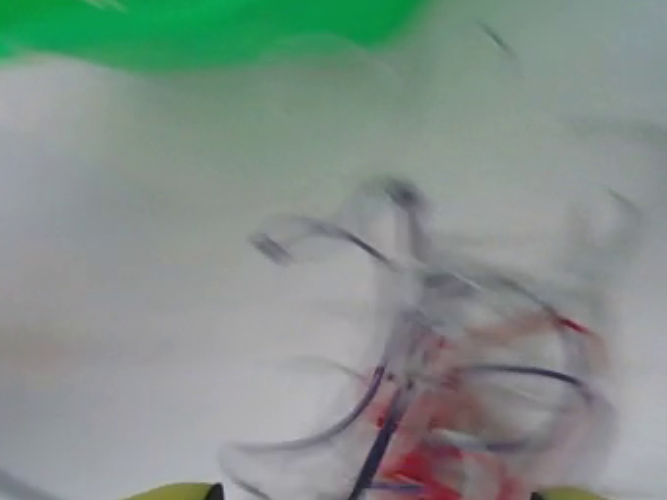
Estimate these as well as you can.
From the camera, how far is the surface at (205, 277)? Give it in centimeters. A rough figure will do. The depth is 35cm.
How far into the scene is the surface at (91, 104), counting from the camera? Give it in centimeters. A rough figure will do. 44cm from the camera.
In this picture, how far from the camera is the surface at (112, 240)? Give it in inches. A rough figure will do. It's roughly 16in from the lens.
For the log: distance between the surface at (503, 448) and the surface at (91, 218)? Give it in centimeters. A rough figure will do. ~27cm
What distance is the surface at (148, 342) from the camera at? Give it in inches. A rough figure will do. It's 14in away.
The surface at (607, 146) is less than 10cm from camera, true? Nope.
